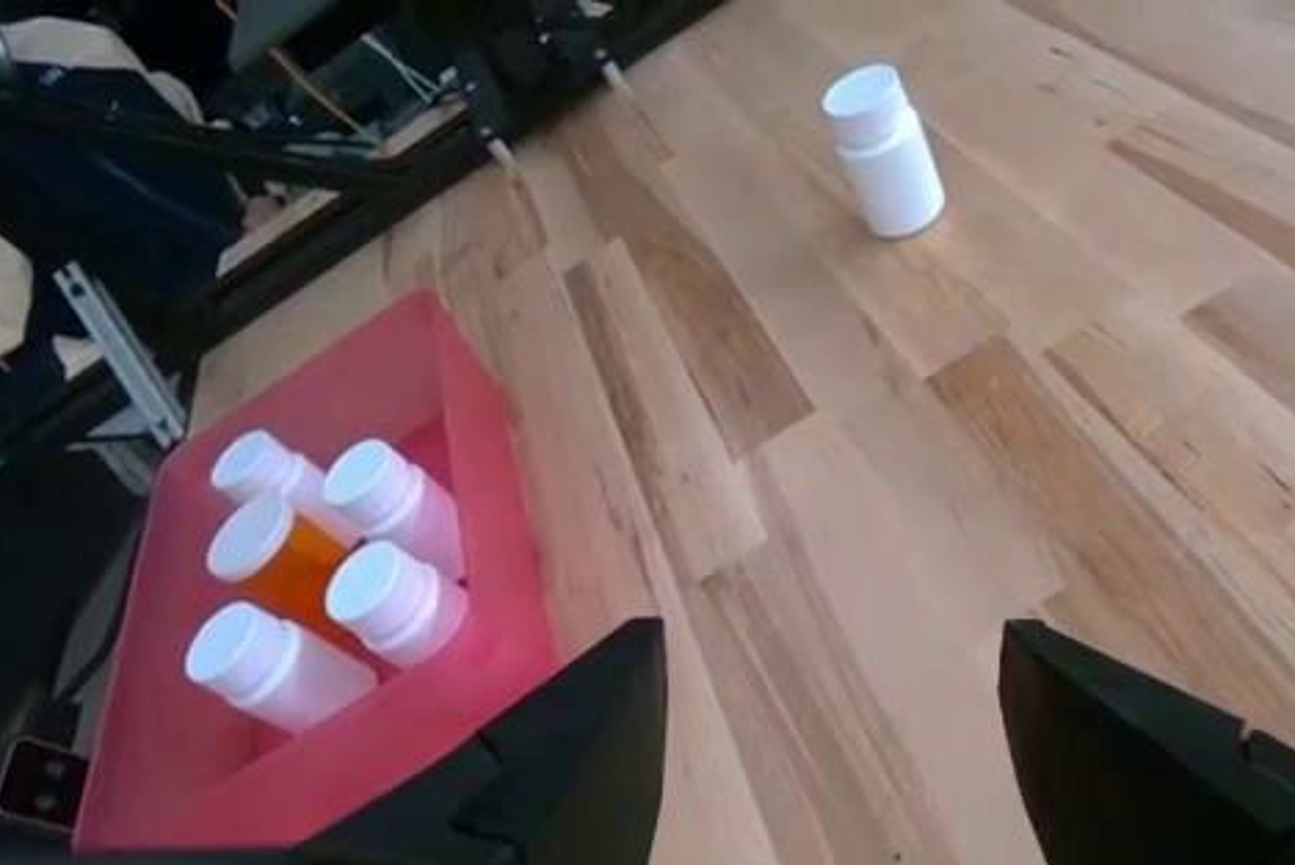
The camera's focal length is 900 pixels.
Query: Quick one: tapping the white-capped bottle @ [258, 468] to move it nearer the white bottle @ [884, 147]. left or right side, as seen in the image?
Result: left
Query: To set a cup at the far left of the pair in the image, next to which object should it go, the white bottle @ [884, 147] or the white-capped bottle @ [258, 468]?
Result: the white-capped bottle
